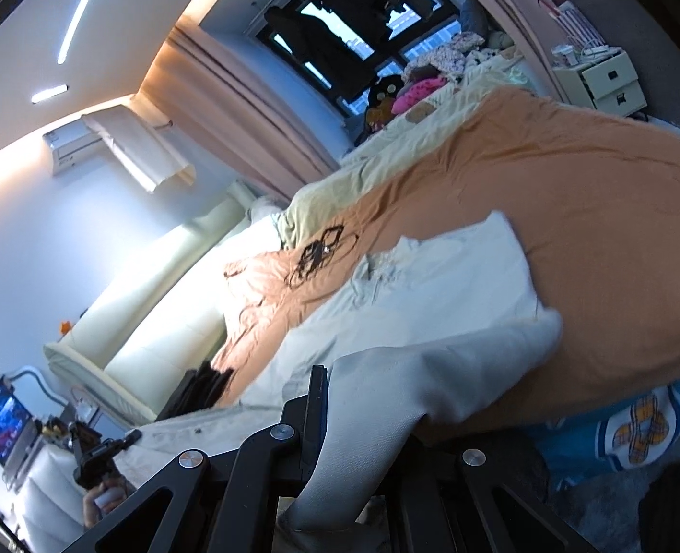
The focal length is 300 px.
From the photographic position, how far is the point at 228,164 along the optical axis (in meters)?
2.09

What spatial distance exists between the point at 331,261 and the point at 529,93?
972 millimetres

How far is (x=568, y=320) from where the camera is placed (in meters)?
0.26

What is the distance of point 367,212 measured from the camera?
1124mm

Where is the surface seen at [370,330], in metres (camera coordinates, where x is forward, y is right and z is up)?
(0.513, 0.055, -0.094)

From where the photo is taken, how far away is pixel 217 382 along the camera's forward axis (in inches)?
35.34

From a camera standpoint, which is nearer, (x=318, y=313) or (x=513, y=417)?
(x=513, y=417)

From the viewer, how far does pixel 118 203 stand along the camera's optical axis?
1479 millimetres

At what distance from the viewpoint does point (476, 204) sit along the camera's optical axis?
2.016 ft

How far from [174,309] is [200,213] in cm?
83.6

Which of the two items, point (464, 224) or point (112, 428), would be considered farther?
point (112, 428)

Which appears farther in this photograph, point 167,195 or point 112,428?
point 167,195

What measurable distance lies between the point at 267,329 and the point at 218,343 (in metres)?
0.61

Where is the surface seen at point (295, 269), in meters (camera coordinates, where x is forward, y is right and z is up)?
(1.294, -0.195, 0.031)

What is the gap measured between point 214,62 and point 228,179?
38.76 inches

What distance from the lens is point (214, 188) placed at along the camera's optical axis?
2149 mm

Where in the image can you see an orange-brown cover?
(612, 236)

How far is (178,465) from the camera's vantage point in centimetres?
5.8
